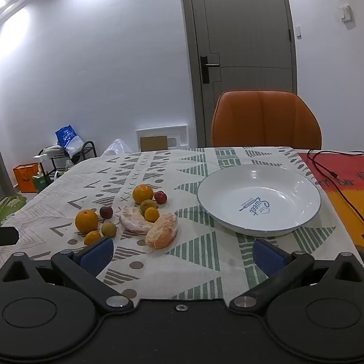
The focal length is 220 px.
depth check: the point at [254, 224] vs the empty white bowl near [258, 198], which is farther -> the empty white bowl near [258, 198]
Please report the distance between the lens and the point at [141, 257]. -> about 0.289 meters
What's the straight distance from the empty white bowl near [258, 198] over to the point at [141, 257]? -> about 0.230 meters
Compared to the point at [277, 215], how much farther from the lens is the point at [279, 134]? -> about 0.525 meters
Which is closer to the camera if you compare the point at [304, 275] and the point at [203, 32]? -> the point at [304, 275]
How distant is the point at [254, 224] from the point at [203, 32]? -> about 1.728 meters
